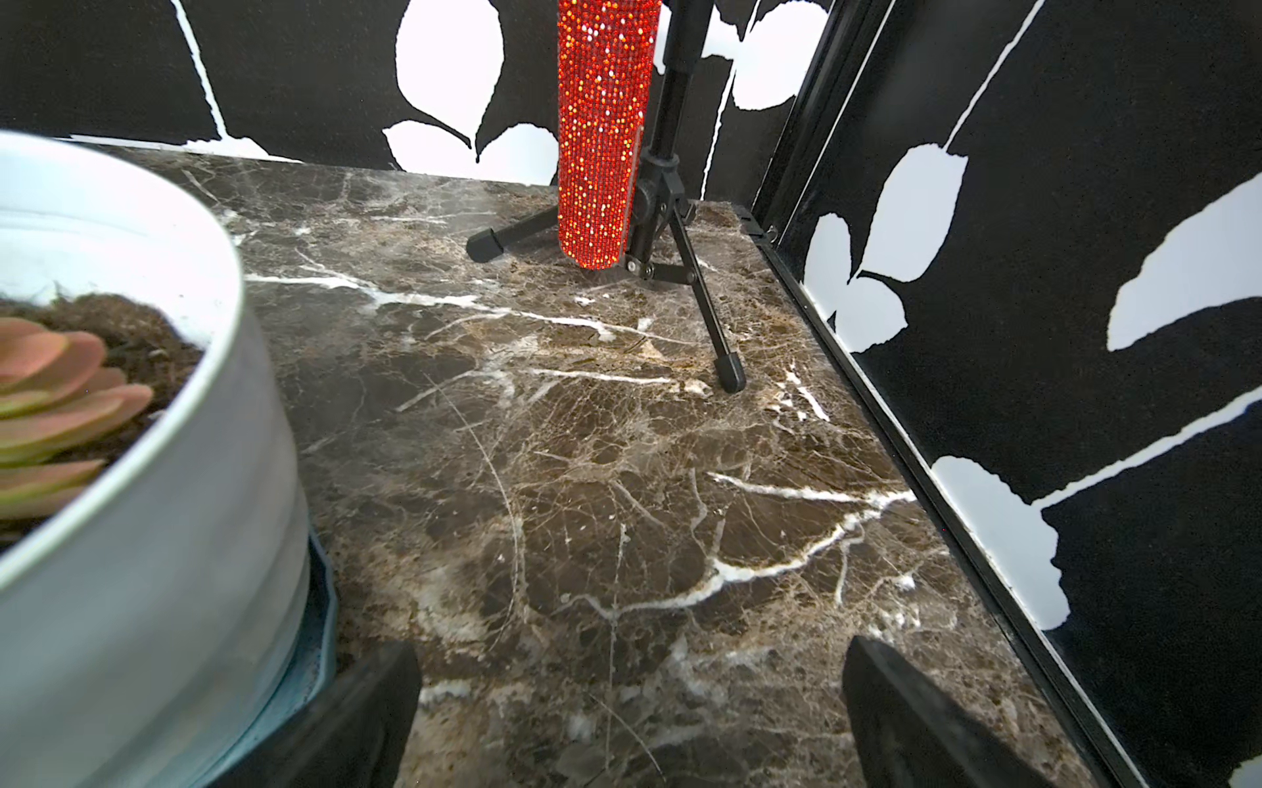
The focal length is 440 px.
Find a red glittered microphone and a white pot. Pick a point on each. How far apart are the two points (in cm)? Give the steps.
Red glittered microphone: at (607, 31), depth ~ 16.0 cm
White pot: at (155, 586), depth ~ 6.6 cm
Difference in the image plane ~ 16.4 cm
Depth difference = 16.0 - 6.6 = 9.4 cm
Distance = sqrt(difference in the image plane**2 + depth difference**2) = sqrt(16.4**2 + 9.4**2) = 18.9 cm
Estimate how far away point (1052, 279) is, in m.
0.252
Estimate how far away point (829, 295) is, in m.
0.414
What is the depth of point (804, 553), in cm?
20.7
